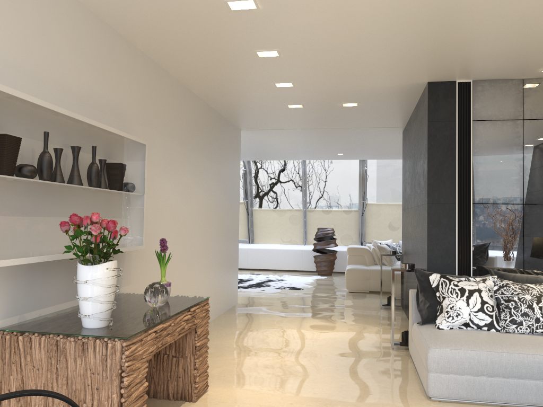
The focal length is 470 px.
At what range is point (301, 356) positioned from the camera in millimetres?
4774

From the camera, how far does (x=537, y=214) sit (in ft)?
15.8

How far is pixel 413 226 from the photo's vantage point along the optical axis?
20.4ft

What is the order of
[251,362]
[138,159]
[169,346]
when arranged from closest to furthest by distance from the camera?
[169,346]
[138,159]
[251,362]

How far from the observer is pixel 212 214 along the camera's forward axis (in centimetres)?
643

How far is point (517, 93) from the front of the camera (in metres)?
4.90

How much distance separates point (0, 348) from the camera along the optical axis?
2570 millimetres

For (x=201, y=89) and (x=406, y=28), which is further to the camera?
(x=201, y=89)

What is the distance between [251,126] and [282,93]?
2089 mm

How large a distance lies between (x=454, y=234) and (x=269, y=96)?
267 centimetres

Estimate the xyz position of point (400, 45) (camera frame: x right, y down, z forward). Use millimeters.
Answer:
(1113, -1360, 4053)

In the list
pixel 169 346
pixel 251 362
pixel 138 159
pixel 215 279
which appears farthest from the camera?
pixel 215 279

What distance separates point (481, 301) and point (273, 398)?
1984mm

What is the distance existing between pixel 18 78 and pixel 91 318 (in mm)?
1445

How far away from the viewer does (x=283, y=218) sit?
43.5 feet

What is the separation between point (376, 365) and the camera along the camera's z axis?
451 cm

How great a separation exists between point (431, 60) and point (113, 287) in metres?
3.46

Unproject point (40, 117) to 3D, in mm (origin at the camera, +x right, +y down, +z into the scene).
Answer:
(-1311, -488, 2663)

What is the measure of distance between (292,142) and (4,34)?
22.0 ft

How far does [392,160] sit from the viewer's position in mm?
12279

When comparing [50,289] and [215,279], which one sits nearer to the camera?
[50,289]

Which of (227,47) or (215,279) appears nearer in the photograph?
(227,47)

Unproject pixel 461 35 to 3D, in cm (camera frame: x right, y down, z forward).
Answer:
(154, -136, 380)
